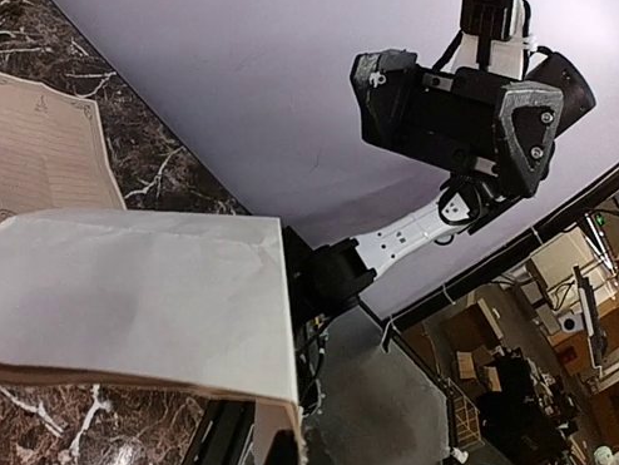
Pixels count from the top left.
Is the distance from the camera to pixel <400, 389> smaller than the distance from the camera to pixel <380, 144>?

No

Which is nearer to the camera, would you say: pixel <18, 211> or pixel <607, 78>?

Pixel <18, 211> is closer to the camera.

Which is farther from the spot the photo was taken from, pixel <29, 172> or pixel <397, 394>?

Pixel <397, 394> is deeper.

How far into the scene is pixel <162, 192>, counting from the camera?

Roughly 56.7 cm from the viewpoint.

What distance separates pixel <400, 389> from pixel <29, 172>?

70.2 cm or so.

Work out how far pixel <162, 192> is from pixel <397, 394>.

approx 54.3 cm

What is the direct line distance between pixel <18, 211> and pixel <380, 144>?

Roughly 32.8 cm in a straight line.

